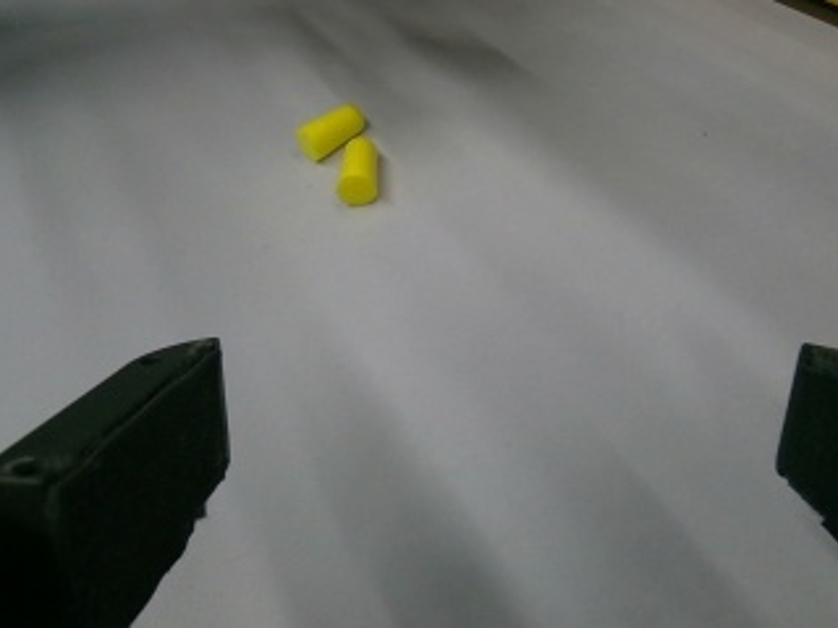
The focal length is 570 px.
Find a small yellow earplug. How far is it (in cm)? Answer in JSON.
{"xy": [336, 126], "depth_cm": 19.7}
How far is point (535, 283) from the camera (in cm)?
15.9
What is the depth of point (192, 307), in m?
0.17
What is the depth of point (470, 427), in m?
0.14
